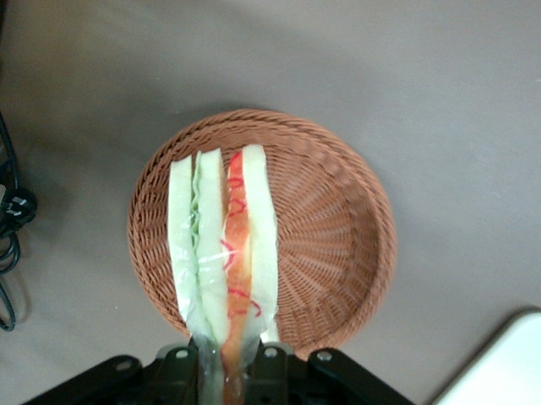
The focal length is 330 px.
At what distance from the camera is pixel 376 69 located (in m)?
0.341

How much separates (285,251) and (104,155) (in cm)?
25.1

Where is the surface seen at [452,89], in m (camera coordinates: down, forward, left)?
(-0.121, 0.338, -0.186)

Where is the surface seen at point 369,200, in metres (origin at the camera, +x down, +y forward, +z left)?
(-0.006, 0.322, -0.095)

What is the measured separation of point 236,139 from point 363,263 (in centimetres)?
19.5

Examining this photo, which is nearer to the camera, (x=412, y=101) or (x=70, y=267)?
(x=412, y=101)

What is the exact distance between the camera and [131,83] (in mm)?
374

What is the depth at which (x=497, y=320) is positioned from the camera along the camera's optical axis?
399 millimetres

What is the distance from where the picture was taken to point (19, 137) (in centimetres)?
40.9

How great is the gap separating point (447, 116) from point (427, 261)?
0.549ft

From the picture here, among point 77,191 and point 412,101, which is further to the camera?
point 77,191

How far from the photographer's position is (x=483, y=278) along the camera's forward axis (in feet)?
1.270

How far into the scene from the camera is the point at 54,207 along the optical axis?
0.429 m

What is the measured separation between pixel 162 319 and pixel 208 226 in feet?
1.230

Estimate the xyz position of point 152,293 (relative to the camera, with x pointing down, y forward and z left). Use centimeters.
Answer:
(10.2, 38.6, 14.2)

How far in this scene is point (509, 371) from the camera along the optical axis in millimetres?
409

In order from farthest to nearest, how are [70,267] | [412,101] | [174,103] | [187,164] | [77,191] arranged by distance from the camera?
[70,267] > [77,191] > [174,103] > [412,101] > [187,164]

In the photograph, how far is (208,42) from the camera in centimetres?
35.3

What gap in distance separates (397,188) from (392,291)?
0.430ft

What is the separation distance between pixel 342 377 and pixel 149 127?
362mm

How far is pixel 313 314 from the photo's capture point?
405 mm

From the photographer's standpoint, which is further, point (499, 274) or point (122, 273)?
point (122, 273)

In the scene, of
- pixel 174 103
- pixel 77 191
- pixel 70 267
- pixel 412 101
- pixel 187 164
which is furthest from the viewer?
pixel 70 267
